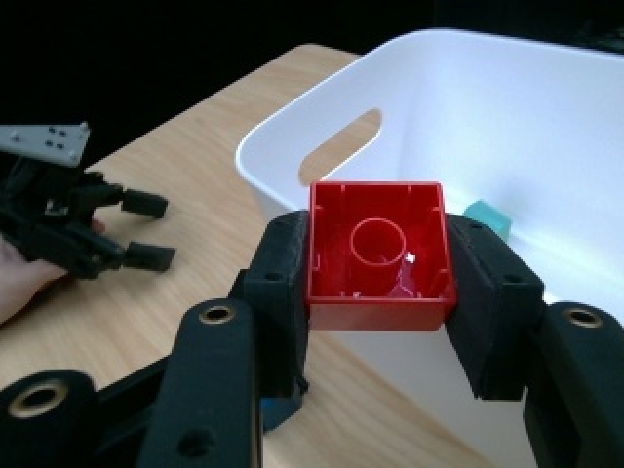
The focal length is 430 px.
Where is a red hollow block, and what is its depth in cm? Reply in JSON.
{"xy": [379, 275], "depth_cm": 9.6}
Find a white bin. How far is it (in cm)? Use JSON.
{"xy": [595, 141], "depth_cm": 25.6}
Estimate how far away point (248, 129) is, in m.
0.528
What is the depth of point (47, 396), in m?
0.056
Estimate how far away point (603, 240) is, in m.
0.290
